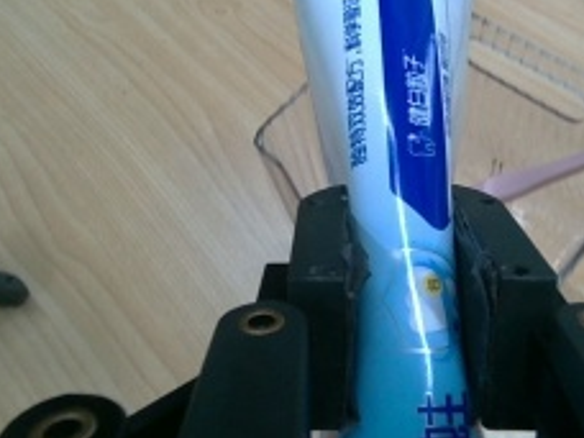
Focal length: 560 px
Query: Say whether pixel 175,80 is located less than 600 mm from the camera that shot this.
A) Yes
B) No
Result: A)
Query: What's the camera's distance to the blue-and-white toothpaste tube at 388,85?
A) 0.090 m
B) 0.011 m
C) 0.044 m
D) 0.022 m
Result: A)
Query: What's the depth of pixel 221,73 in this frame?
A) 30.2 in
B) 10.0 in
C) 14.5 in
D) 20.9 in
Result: C)
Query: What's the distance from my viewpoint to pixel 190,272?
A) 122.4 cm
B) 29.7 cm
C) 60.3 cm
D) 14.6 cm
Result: B)
